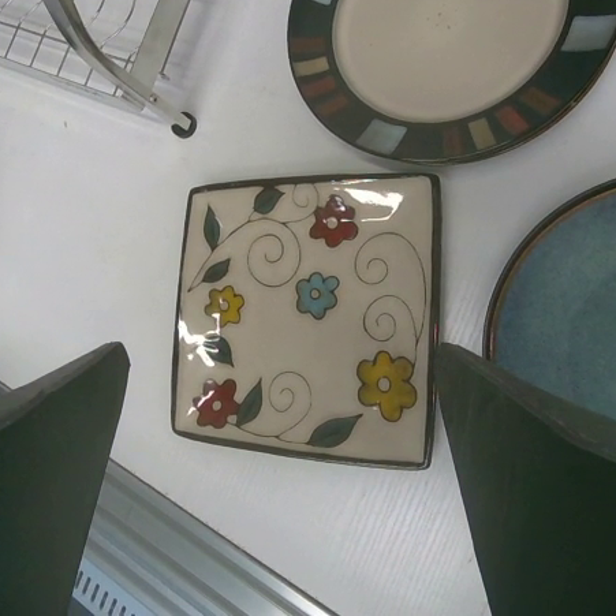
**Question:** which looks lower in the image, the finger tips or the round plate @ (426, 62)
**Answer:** the finger tips

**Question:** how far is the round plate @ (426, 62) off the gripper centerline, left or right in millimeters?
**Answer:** right by 104 mm

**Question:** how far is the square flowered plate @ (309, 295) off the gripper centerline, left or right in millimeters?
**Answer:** right by 23 mm

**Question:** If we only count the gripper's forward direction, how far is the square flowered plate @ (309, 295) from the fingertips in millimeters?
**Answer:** approximately 184 mm

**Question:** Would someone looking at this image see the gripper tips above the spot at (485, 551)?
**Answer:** yes

